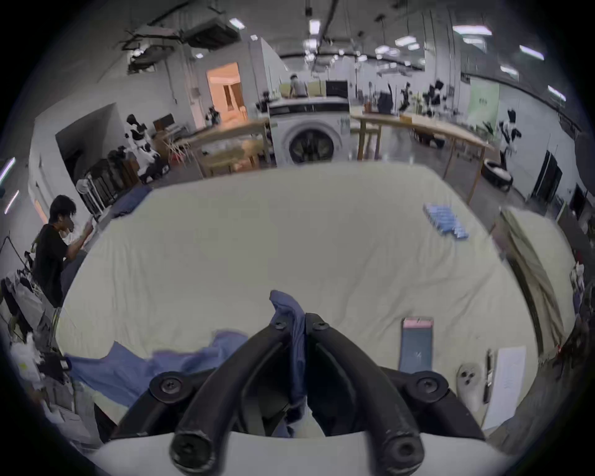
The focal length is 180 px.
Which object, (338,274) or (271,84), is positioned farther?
(271,84)

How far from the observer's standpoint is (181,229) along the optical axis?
1.930ft

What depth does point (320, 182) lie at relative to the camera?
70.6 centimetres

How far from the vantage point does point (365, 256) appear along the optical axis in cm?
43.6

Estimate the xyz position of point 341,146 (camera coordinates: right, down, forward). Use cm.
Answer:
(34.5, -71.4, 122.2)

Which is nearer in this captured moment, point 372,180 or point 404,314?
point 404,314

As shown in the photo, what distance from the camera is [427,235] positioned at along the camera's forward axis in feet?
1.494

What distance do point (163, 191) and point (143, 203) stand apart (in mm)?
155

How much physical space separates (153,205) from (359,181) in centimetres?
106.5

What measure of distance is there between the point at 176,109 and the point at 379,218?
6.678 m

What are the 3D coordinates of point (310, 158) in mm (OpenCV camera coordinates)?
(105, -647, 1336)

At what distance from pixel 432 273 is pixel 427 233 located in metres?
0.151

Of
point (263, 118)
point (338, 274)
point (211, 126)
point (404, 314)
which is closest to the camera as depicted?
point (404, 314)

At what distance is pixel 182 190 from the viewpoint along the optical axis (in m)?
0.837

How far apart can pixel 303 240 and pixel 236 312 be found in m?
0.261

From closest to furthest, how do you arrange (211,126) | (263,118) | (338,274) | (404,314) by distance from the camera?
(404,314), (338,274), (263,118), (211,126)

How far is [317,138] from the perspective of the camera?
1.208 metres

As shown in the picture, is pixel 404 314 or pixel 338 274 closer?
pixel 404 314

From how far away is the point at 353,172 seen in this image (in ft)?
2.475

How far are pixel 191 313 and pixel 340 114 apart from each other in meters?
1.383

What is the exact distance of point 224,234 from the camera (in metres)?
0.543

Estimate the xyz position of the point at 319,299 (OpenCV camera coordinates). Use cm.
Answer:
(4.8, 13.6, 37.3)

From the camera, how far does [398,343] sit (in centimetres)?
27.9
